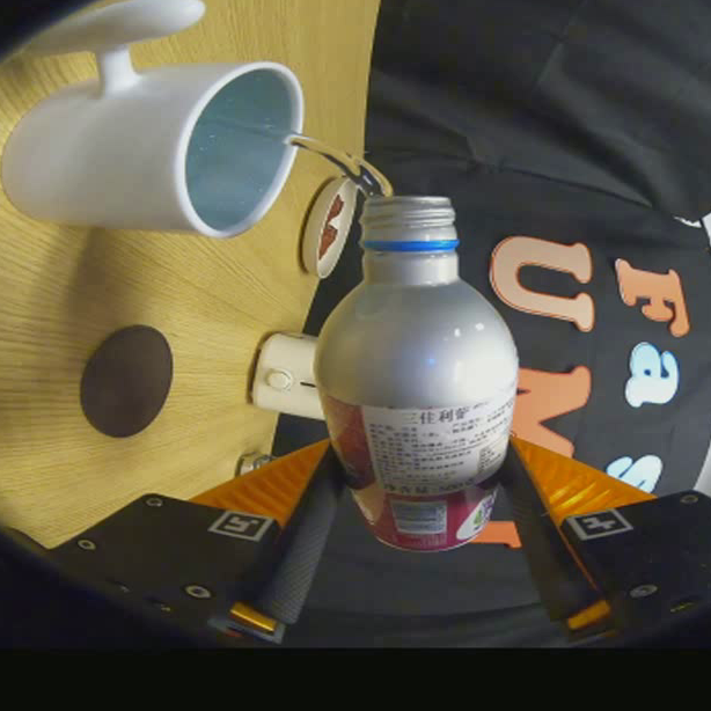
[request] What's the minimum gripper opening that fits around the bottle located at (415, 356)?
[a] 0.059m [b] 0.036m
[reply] a
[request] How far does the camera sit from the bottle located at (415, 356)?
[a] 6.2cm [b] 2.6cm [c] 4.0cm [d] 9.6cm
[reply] d
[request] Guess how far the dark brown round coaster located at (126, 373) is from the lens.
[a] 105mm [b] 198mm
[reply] b
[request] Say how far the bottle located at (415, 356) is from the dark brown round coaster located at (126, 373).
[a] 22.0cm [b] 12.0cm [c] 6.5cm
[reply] a
